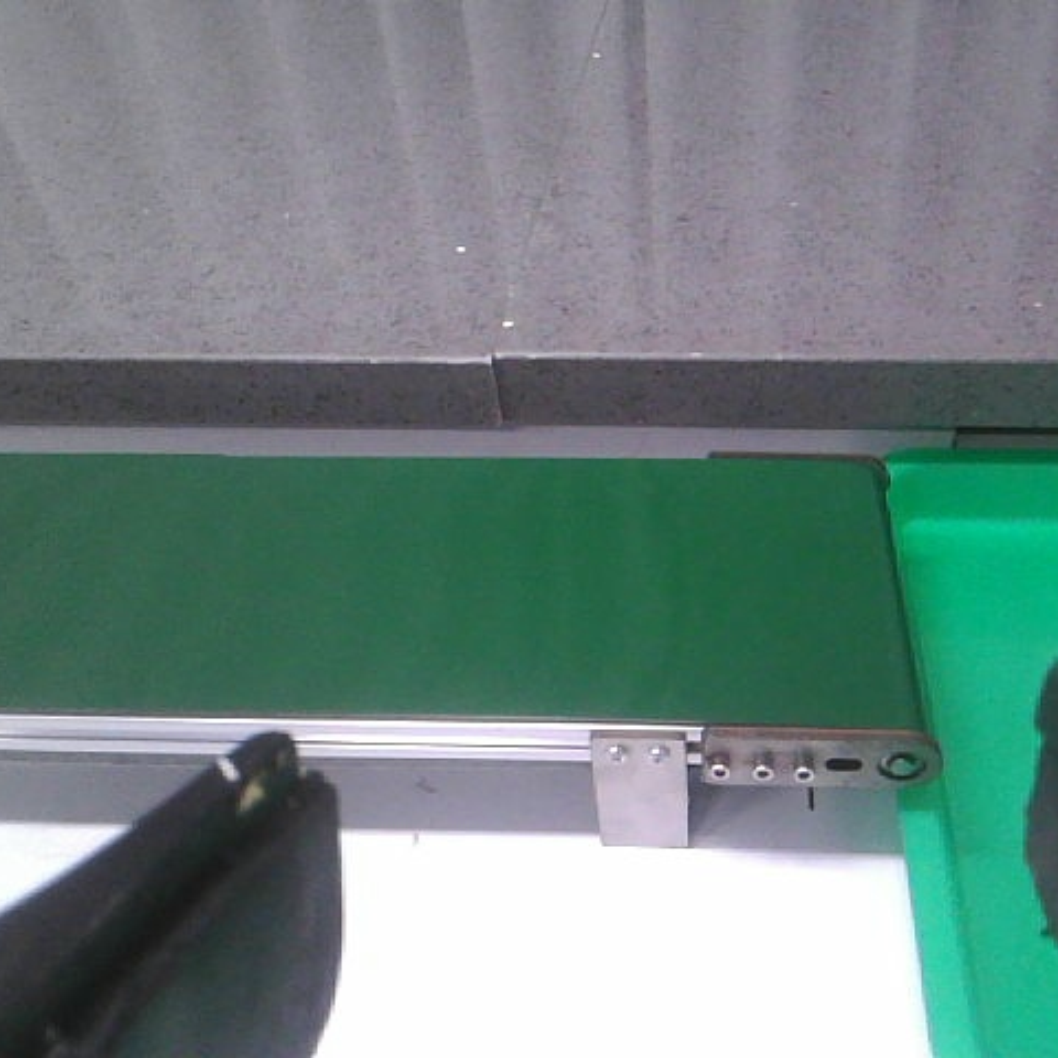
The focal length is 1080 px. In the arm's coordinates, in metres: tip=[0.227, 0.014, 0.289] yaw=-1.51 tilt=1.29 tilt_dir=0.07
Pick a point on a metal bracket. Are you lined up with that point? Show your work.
Metal bracket: at (638, 765)
Spot straight below the gripper: below the picture
Error right in the picture: about -0.020 m
Error up in the picture: about 0.179 m
Picture right, in the arm's axes = (cos(yaw), sin(yaw)) = (cos(-1.51), sin(-1.51)) = (0.061, -0.998)
Picture up, in the arm's axes = (-sin(yaw), cos(yaw)) = (0.998, 0.061)
Move = error right * picture right + error up * picture up = -0.020 * (0.061, -0.998) + 0.179 * (0.998, 0.061) = (0.177, 0.031) m
New position = tip + move = (0.227, 0.014) + (0.177, 0.031) = (0.404, 0.045) m
Distance to move = sqrt(0.177^2 + 0.031^2) = 0.180 m
Lined up (within 0.02 m)? 0.180 >= 0.02, so no
